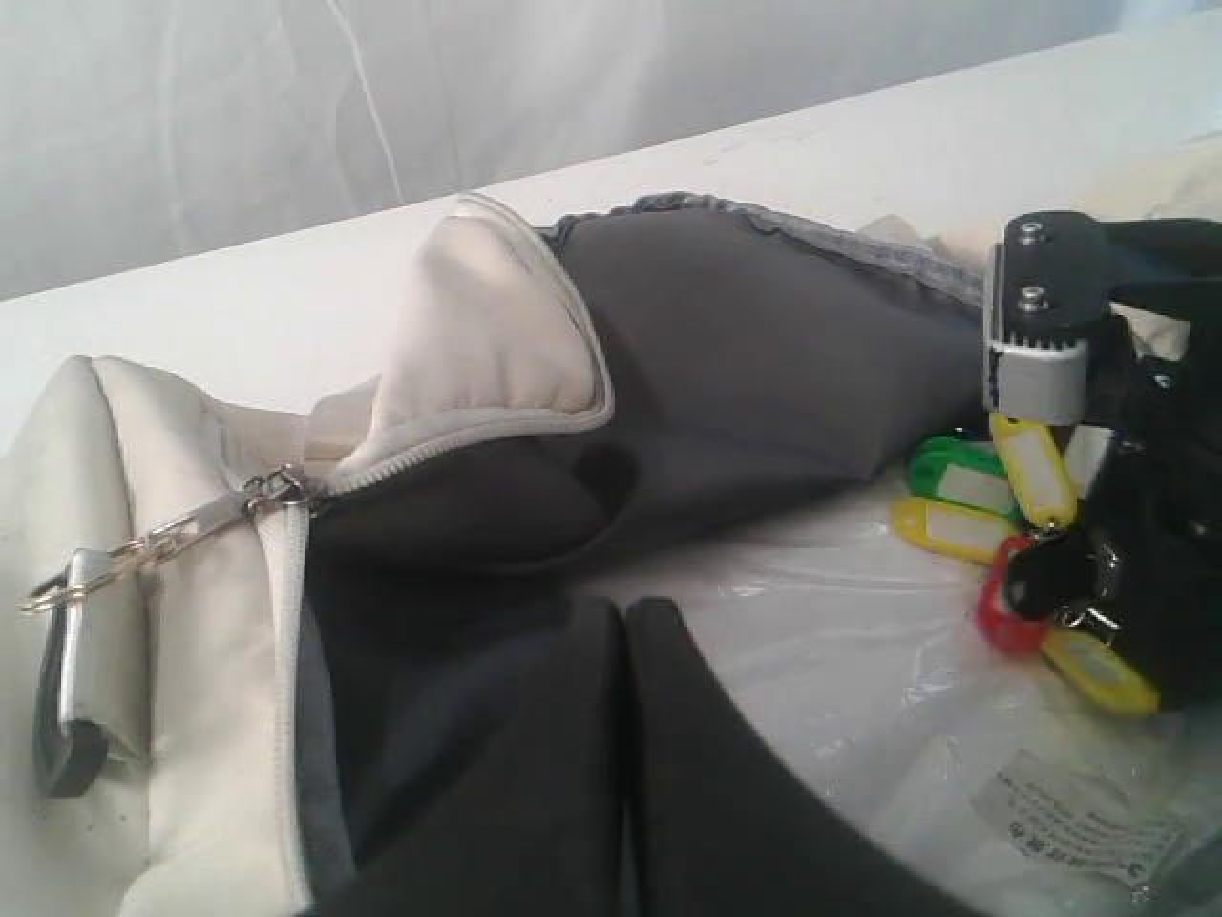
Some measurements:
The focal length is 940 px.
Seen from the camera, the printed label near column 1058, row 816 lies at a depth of 24.6 centimetres.
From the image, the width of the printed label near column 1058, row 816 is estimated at 2.5 centimetres.
